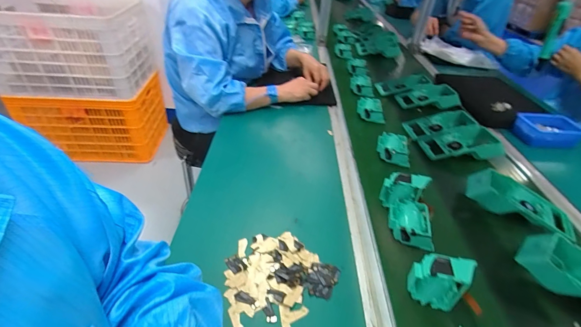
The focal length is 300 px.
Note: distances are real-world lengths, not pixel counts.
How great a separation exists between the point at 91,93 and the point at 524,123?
1.791 metres

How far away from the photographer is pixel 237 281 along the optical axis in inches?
17.26

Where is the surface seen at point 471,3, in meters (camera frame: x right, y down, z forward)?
(0.923, -0.815, 1.529)

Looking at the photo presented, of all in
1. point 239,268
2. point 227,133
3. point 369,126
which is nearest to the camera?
point 239,268

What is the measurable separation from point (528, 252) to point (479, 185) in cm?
15.7

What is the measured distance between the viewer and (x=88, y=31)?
1332mm

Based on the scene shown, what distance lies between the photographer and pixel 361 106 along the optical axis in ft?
2.860

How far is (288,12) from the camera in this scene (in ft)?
5.921

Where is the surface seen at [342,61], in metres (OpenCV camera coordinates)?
(0.223, -0.439, 1.292)

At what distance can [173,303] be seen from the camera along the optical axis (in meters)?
0.302

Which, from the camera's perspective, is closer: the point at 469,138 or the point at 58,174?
the point at 58,174

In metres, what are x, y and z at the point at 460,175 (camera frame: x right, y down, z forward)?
(0.388, 0.028, 0.684)

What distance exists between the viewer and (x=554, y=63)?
1082 mm

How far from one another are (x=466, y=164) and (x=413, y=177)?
264 mm

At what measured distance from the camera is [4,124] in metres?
0.239

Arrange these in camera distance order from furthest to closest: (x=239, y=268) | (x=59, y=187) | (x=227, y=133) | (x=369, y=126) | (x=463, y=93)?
(x=463, y=93), (x=227, y=133), (x=369, y=126), (x=239, y=268), (x=59, y=187)

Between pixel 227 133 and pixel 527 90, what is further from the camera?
pixel 527 90

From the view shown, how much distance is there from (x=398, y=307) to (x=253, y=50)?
795 millimetres

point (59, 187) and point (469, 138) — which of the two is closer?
point (59, 187)

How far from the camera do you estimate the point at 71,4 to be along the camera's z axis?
5.346 ft

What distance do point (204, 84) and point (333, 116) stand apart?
1.203 ft

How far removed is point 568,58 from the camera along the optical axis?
1059mm

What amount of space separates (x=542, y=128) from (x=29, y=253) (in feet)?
3.682
